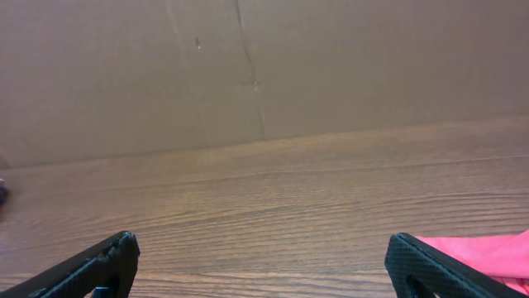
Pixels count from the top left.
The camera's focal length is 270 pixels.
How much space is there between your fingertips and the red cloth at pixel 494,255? Approximately 299 millimetres
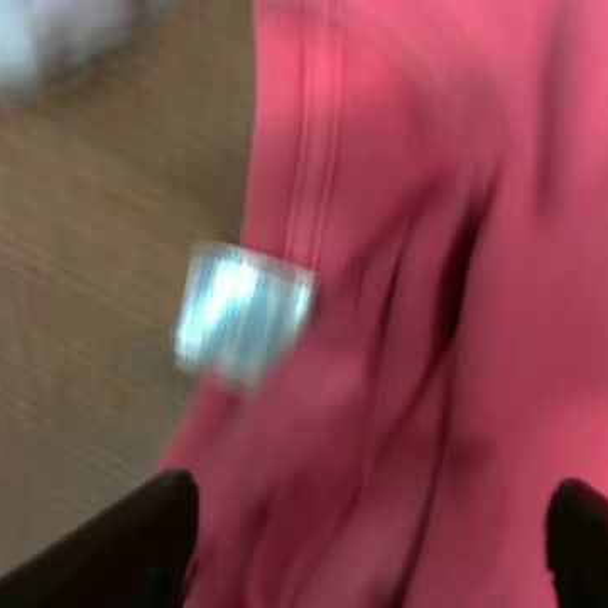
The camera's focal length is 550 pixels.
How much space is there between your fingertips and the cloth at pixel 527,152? Approximately 103 millimetres
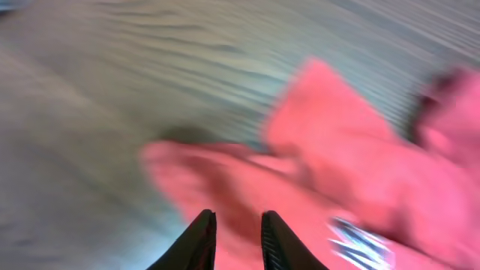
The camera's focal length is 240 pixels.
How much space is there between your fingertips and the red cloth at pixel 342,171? Approximately 166 millimetres
